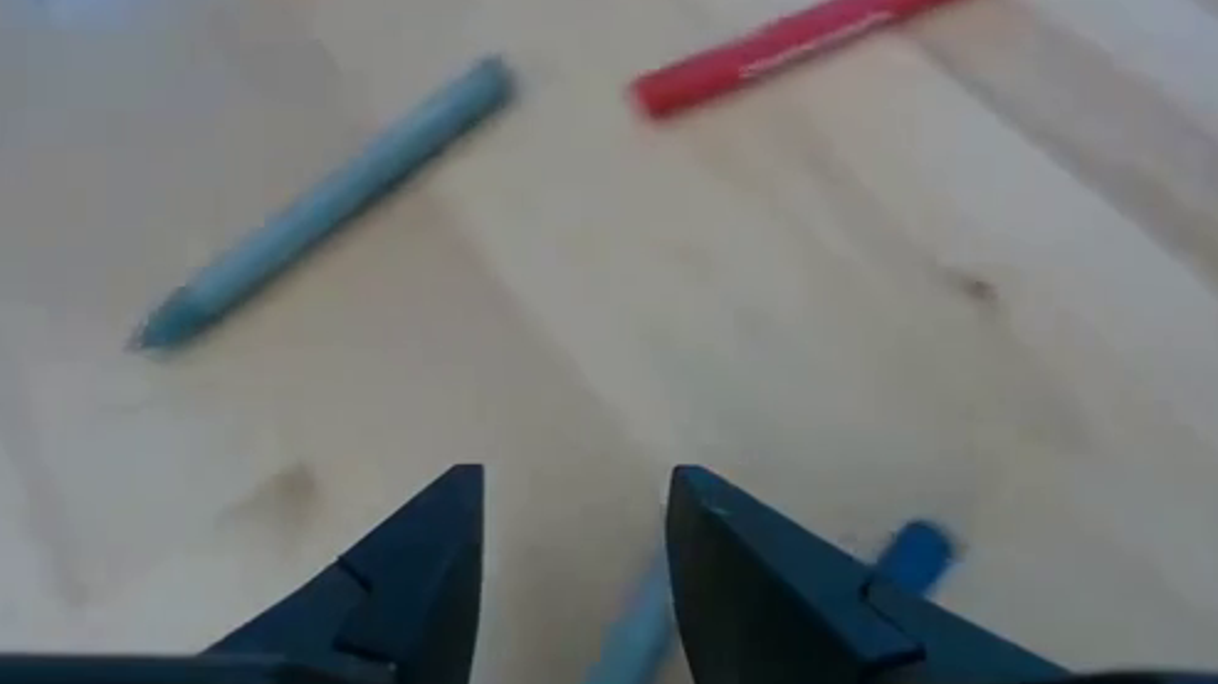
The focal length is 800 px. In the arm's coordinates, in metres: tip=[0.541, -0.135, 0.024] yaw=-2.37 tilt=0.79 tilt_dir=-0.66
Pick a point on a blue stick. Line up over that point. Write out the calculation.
Blue stick: at (613, 677)
Where the gripper would land: (591, 536)
Gap right in the picture: about 0.002 m
Gap up in the picture: about -0.020 m
Picture right, in the arm's axes = (cos(yaw), sin(yaw)) = (cos(-2.37), sin(-2.37)) = (-0.717, -0.697)
Picture up, in the arm's axes = (-sin(yaw), cos(yaw)) = (0.697, -0.717)
Move = gap right * picture right + gap up * picture up = 0.002 * (-0.717, -0.697) + (-0.020) * (0.697, -0.717) = (-0.015, 0.013) m
Target = tip + move = (0.541, -0.135) + (-0.015, 0.013) = (0.526, -0.122) m
Distance to move = sqrt((-0.015)^2 + 0.013^2) = 0.01985 m
Lined up already (within 0.02 m)? 0.01985 < 0.02, so yes
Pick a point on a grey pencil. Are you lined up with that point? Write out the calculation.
Grey pencil: at (324, 203)
Where the gripper would land: (591, 536)
Gap right in the picture: about -0.047 m
Gap up in the picture: about 0.064 m
Picture right, in the arm's axes = (cos(yaw), sin(yaw)) = (cos(-2.37), sin(-2.37)) = (-0.717, -0.697)
Picture up, in the arm's axes = (-sin(yaw), cos(yaw)) = (0.697, -0.717)
Move = gap right * picture right + gap up * picture up = -0.047 * (-0.717, -0.697) + 0.064 * (0.697, -0.717) = (0.078, -0.013) m
Target = tip + move = (0.541, -0.135) + (0.078, -0.013) = (0.619, -0.148) m
Distance to move = sqrt(0.078^2 + (-0.013)^2) = 0.079 m
Lined up (within 0.02 m)? 0.079 >= 0.02, so no
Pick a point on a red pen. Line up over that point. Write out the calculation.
Red pen: at (836, 20)
Where the gripper would land: (591, 536)
Gap right in the picture: about 0.053 m
Gap up in the picture: about 0.099 m
Picture right, in the arm's axes = (cos(yaw), sin(yaw)) = (cos(-2.37), sin(-2.37)) = (-0.717, -0.697)
Picture up, in the arm's axes = (-sin(yaw), cos(yaw)) = (0.697, -0.717)
Move = gap right * picture right + gap up * picture up = 0.053 * (-0.717, -0.697) + 0.099 * (0.697, -0.717) = (0.031, -0.108) m
Target = tip + move = (0.541, -0.135) + (0.031, -0.108) = (0.572, -0.243) m
Distance to move = sqrt(0.031^2 + (-0.108)^2) = 0.112 m
Lined up already (within 0.02 m)? 0.112 >= 0.02, so no
